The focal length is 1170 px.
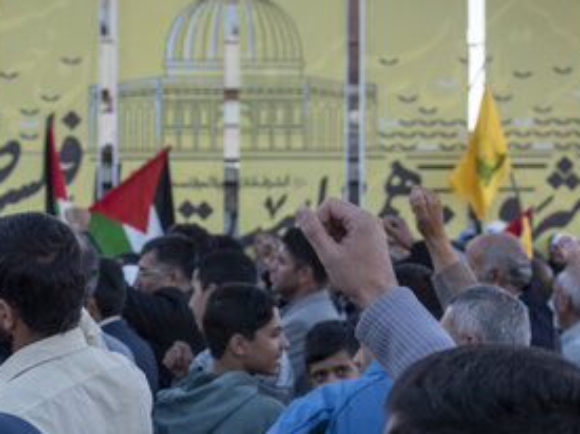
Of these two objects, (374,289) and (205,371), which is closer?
(374,289)

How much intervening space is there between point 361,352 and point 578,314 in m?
1.92

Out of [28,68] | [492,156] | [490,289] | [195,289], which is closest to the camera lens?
[490,289]

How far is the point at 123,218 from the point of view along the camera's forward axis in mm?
7725

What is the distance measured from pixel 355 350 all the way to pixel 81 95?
13223 mm

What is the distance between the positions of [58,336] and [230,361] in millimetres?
1154

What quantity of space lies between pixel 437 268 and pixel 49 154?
4.63 m

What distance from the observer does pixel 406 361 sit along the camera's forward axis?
83.1 inches

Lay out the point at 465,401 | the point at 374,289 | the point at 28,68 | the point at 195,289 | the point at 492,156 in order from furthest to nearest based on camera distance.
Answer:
the point at 28,68 > the point at 492,156 > the point at 195,289 > the point at 374,289 > the point at 465,401

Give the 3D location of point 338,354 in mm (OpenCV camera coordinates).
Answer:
(154, 442, 3749)

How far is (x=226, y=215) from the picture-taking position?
677 inches

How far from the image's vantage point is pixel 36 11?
16349 millimetres

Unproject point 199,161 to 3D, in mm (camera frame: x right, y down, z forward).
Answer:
(-1286, -788, 16586)

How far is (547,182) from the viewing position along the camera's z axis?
16.9m

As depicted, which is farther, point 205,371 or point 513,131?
point 513,131

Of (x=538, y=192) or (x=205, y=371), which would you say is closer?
(x=205, y=371)

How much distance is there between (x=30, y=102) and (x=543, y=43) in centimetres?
729

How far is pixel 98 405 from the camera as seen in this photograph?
2442 mm

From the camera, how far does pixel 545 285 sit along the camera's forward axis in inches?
248

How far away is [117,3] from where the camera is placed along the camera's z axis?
16.4 m

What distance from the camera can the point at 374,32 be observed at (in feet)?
55.0

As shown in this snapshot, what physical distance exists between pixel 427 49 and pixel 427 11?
1.73 feet

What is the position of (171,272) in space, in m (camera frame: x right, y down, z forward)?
(-0.61, 0.29, 5.97)
